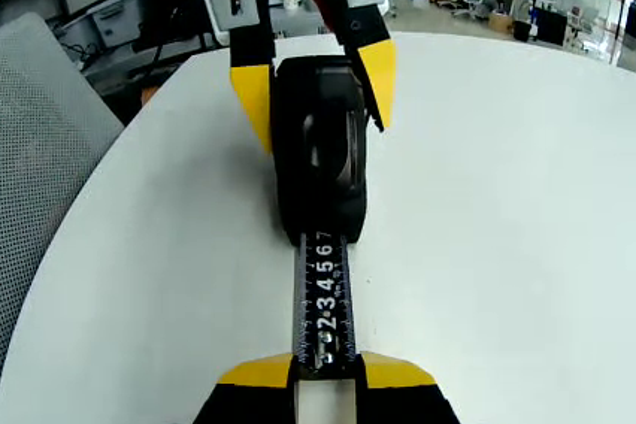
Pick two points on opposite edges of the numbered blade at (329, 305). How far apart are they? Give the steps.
True span ≈ 2.3 cm
Opposite edges: (296, 305), (350, 305)
Apparent span = 350 - 296 = 54 px
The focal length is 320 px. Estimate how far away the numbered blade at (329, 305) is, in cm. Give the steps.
Distance = focal length · true span / apparent span = 320 · 2.3 / 54 = 13.6 cm
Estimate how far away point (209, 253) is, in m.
0.176
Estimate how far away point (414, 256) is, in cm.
16.4
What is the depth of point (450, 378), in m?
0.116
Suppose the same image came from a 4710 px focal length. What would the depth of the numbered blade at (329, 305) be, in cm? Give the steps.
Distance = focal length · true span / apparent span = 4710 · 2.3 / 54 = 200.6 cm
